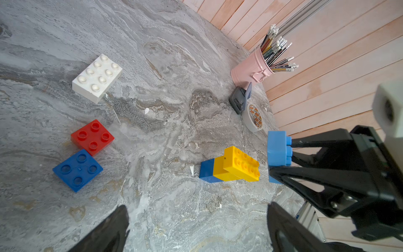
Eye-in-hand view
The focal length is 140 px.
Give the true size of the white oblong brick at (97, 78) along its longest axis. [millimetres] Digits only. -> 65
What's the depth to the white oblong brick at (97, 78)? [millimetres] Digits only. -> 193
